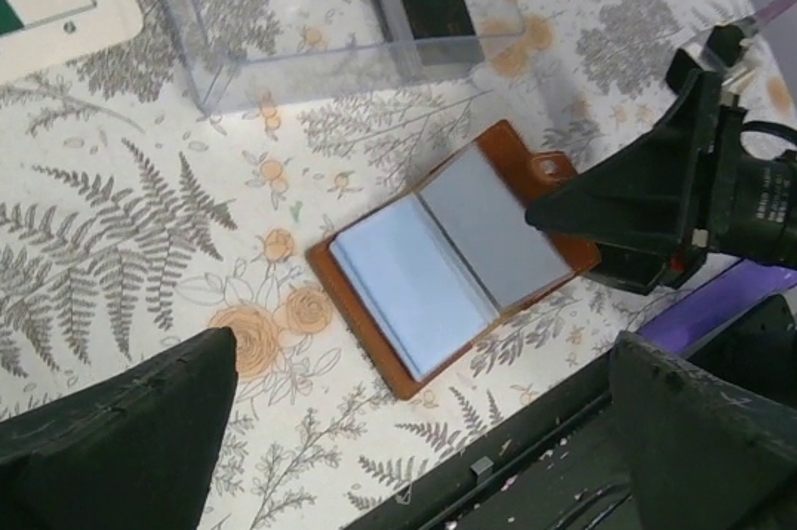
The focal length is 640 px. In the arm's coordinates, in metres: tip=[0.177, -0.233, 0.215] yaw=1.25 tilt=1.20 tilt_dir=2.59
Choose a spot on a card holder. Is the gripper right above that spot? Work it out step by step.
Card holder: pixel (531, 173)
Spot straight below the gripper: (212, 390)
Gap right in the picture ~ 0.144 m
Gap up in the picture ~ 0.119 m
Picture right, in the arm's axes = (cos(yaw), sin(yaw)) = (cos(1.25), sin(1.25)) = (0.315, 0.949)
Picture up, in the arm's axes = (-sin(yaw), cos(yaw)) = (-0.949, 0.315)
Move = gap right * picture right + gap up * picture up = 0.144 * (0.315, 0.949) + 0.119 * (-0.949, 0.315) = (-0.068, 0.174) m
New position = tip + move = (0.177, -0.233) + (-0.068, 0.174) = (0.109, -0.059) m
Length of the move = sqrt((-0.068)**2 + 0.174**2) = 0.187 m
Lined up (within 0.02 m)? 0.187 >= 0.02, so no
